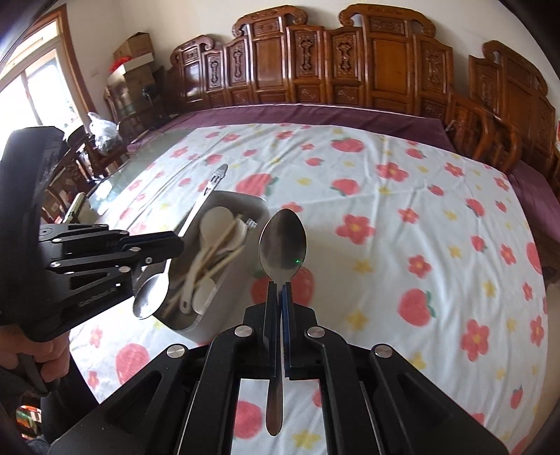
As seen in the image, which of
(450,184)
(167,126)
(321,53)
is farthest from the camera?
(167,126)

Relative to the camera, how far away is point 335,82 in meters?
0.920

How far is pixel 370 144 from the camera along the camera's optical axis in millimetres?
456

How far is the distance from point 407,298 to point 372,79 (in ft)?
3.650

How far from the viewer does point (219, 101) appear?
1.305 meters

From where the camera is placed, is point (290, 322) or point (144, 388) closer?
point (144, 388)

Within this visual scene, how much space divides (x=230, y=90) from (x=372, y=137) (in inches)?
47.35

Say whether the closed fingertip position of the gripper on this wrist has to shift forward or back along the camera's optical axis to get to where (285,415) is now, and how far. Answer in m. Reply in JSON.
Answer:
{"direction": "forward", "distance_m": 0.036}

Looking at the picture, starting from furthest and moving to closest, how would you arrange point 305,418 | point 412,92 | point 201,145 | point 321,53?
1. point 321,53
2. point 412,92
3. point 201,145
4. point 305,418

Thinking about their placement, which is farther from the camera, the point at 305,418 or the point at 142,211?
the point at 142,211

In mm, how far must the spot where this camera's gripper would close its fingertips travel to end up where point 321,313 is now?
128

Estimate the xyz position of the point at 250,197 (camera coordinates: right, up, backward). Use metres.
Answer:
(-0.040, 0.056, -0.306)

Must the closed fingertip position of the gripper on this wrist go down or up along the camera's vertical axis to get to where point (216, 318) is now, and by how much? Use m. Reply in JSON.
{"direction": "down", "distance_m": 0.056}

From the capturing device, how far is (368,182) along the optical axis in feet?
1.204

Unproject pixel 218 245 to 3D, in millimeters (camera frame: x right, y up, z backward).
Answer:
(-87, -13, -305)

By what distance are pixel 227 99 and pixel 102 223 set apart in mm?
1241

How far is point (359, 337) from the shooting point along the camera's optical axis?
20.8 centimetres

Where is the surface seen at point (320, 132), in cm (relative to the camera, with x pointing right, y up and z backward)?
(11.3, 28.0, -52.5)

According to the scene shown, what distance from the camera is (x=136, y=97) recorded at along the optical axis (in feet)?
4.103

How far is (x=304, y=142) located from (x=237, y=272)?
38.6 cm

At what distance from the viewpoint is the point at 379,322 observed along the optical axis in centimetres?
21.3

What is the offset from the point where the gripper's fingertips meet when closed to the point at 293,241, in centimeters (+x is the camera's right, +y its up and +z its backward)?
(0.8, 3.3, -0.3)

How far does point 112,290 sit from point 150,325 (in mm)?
213

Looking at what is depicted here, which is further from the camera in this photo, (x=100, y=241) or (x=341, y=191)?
(x=341, y=191)

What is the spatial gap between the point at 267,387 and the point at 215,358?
0.174 m

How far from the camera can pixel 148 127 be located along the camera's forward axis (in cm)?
139.3

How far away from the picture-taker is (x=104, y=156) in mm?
1261
